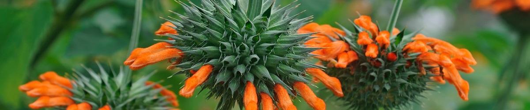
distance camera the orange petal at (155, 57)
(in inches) The depth is 14.6 inches.
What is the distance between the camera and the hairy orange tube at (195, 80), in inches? Depth: 13.7 inches.
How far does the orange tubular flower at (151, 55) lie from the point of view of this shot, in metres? 0.371 metres or so.
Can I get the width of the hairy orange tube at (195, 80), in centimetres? The hairy orange tube at (195, 80): about 0.4 centimetres.
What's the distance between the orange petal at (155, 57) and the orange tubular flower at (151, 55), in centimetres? Roughly 0.2 centimetres.
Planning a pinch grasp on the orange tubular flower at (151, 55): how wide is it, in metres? Roughly 0.006 metres.
